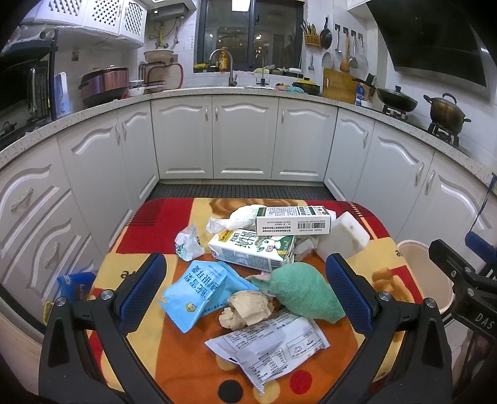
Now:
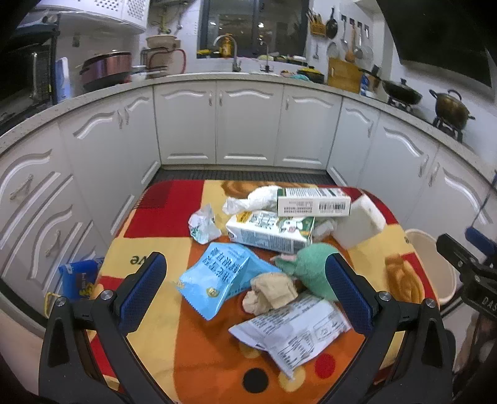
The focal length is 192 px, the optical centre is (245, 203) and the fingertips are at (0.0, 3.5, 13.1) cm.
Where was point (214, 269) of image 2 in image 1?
[194, 286]
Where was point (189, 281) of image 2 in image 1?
[171, 296]
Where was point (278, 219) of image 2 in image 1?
[257, 239]
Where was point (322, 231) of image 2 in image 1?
[303, 249]
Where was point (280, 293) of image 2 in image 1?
[253, 311]
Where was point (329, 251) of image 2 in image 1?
[303, 270]
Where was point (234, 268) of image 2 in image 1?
[212, 286]
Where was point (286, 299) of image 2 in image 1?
[260, 316]
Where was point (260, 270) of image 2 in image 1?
[238, 288]
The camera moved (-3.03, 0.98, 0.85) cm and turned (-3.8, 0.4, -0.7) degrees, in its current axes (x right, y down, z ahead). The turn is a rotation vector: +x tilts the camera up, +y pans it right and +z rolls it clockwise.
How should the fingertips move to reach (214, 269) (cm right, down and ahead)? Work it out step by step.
Match in image 1: (194, 286)
Lens distortion: too large to triangulate
Depth ≈ 21.9 cm
Right of the camera ≈ -3.8 cm
Down from the camera ≈ 8.0 cm
Offset = (right, down, depth) − fingertips = (-3.8, 8.0, 21.9) − (0.0, 3.5, 13.1) = (-3.8, 4.5, 8.8) cm
Would closing now pinch that exact spot? no
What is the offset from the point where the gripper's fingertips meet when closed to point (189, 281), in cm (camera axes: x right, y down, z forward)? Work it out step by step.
Match in image 1: (171, 296)
Lens distortion: too large to triangulate
Depth ≈ 20.6 cm
Right of the camera ≈ -6.7 cm
Down from the camera ≈ 9.2 cm
Offset = (right, down, depth) − fingertips = (-6.7, 9.2, 20.6) − (0.0, 3.5, 13.1) = (-6.7, 5.7, 7.5) cm
Would closing now pinch that exact spot? no
